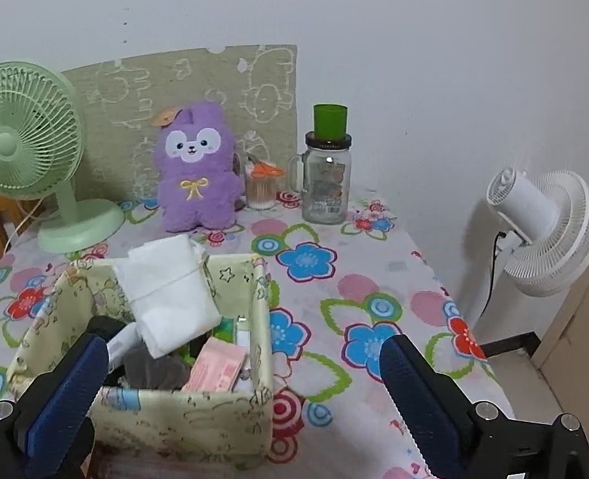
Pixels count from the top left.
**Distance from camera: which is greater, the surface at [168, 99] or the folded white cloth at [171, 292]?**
the surface at [168, 99]

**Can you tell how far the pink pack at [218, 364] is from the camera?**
27.9 cm

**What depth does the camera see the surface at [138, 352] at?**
25.6 cm

